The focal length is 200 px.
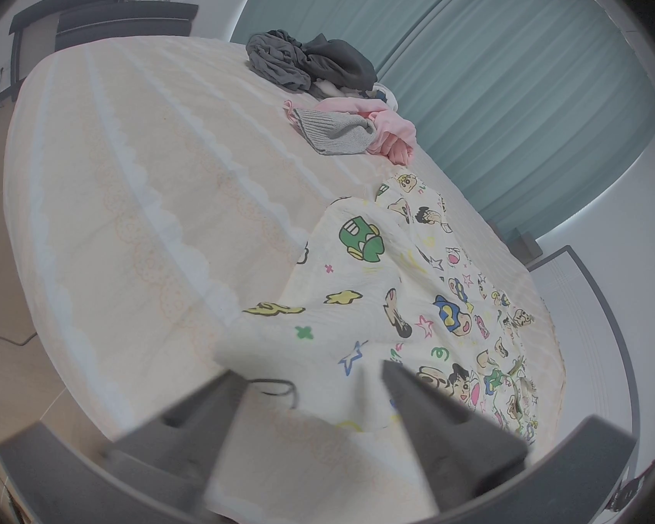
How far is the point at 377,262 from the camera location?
17.5 centimetres

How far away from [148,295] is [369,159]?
36.2cm

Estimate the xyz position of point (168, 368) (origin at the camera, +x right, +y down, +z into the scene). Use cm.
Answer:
(-7.5, 5.1, 7.1)

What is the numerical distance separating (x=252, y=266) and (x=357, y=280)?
0.252 feet

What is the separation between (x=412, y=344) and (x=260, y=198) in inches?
6.77

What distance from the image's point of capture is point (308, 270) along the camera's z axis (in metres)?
0.142

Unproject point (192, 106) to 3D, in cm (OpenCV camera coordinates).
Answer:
(-15.0, -17.7, 16.1)

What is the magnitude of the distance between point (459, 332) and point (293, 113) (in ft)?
1.124

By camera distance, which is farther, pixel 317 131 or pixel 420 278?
pixel 317 131

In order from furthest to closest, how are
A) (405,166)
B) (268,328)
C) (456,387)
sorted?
(405,166)
(456,387)
(268,328)

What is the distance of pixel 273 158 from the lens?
18.8 cm

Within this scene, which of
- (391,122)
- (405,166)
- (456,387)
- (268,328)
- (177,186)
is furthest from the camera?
(405,166)

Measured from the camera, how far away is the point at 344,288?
138 mm

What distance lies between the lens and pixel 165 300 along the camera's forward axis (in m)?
0.083

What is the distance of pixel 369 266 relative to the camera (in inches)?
6.62

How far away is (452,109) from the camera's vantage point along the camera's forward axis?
1.017 meters

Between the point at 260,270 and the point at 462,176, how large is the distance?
1654mm

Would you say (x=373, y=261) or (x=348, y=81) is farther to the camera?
(x=348, y=81)

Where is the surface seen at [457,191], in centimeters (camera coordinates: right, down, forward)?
(71.2, -38.1, 95.0)

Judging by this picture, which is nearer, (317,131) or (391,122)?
(317,131)

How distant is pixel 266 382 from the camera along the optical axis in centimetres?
8.3

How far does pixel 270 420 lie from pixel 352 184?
0.257m

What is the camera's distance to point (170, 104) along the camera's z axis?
145mm
